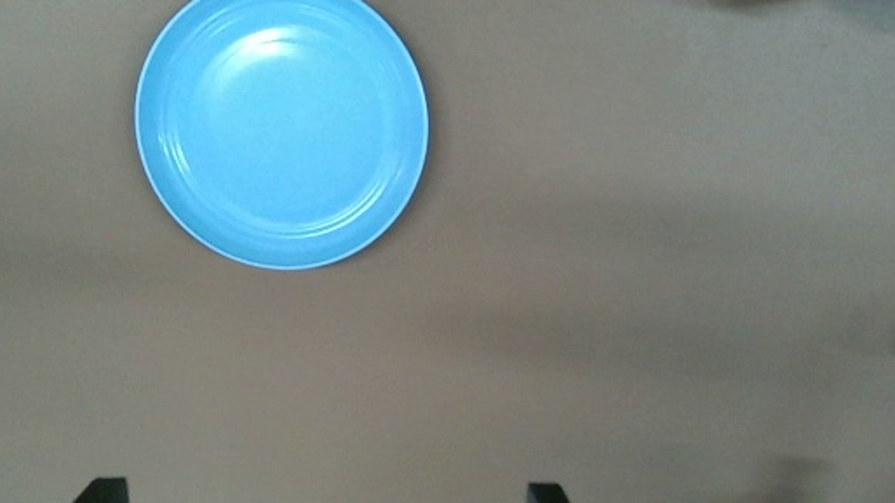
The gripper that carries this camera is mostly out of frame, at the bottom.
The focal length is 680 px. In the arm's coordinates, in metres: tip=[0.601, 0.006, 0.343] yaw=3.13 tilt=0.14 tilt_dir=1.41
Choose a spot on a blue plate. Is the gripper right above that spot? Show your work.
Blue plate: at (282, 120)
Where the gripper would land: (368, 220)
Error right in the image ≈ -0.059 m
Error up in the image ≈ 0.069 m
Image right, in the arm's axes = (cos(yaw), sin(yaw)) = (cos(3.13), sin(3.13)) = (-1.000, 0.012)
Image up, in the arm's axes = (-sin(yaw), cos(yaw)) = (-0.012, -1.000)
Move = error right × image right + error up × image up = -0.059 × (-1.000, 0.012) + 0.069 × (-0.012, -1.000) = (0.058, -0.070) m
New position = tip + move = (0.601, 0.006) + (0.058, -0.070) = (0.659, -0.064) m
Distance to move = √(0.058² + (-0.070)²) = 0.091 m
Lined up (within 0.02 m)? 0.091 ≥ 0.02, so no
